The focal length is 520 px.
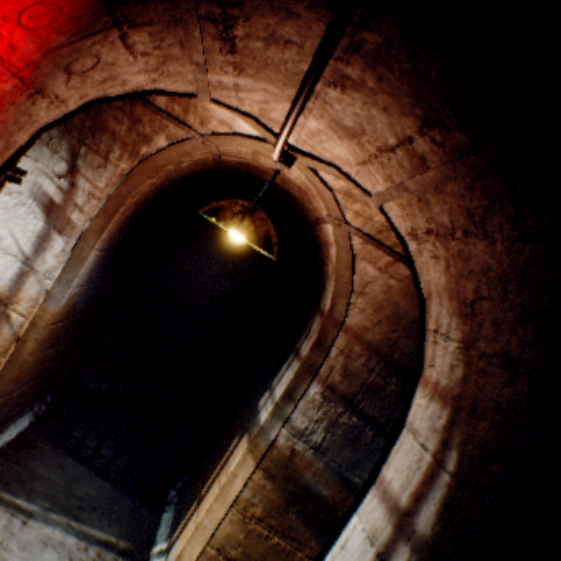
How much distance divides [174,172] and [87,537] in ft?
9.44

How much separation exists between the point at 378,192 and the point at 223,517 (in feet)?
8.74

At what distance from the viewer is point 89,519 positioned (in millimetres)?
4125

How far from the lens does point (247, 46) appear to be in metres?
1.63

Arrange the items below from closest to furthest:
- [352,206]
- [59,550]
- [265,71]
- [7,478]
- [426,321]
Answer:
[265,71], [426,321], [352,206], [59,550], [7,478]

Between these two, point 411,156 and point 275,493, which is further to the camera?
point 275,493

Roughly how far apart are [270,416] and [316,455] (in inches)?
15.8

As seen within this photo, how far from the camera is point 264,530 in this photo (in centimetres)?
375

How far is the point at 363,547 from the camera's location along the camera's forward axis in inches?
66.8

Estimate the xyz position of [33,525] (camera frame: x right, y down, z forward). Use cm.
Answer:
(-180, 179, 363)

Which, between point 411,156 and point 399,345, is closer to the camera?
point 411,156

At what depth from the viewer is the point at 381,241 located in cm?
325

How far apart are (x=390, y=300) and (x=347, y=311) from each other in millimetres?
287

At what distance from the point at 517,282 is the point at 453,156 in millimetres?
363

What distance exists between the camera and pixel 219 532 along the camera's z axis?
3.74m

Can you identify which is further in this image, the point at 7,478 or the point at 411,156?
the point at 7,478

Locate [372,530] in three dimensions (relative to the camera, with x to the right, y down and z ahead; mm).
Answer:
(268, 767, 1709)

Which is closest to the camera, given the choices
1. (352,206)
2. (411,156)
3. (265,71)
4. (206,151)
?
(411,156)

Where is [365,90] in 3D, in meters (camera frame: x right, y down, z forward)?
(0.24, -0.56, 1.59)

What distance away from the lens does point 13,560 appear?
3.24 meters

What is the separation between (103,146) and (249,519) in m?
2.78

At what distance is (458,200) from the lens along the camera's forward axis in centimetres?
155

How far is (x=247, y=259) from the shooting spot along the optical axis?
7835mm
